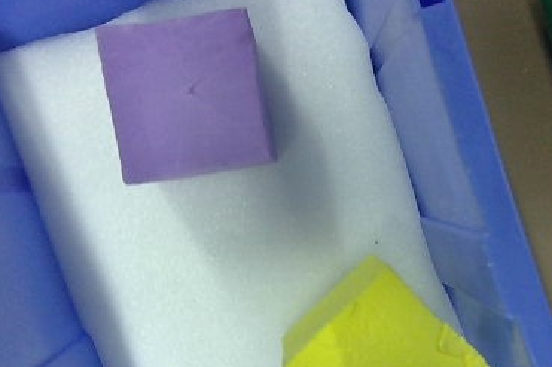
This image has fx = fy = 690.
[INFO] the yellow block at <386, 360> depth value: 27.1 cm
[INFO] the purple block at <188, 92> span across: 5.7 cm
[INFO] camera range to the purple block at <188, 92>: 26.3 cm
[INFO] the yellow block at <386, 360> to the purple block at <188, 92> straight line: 12.9 cm
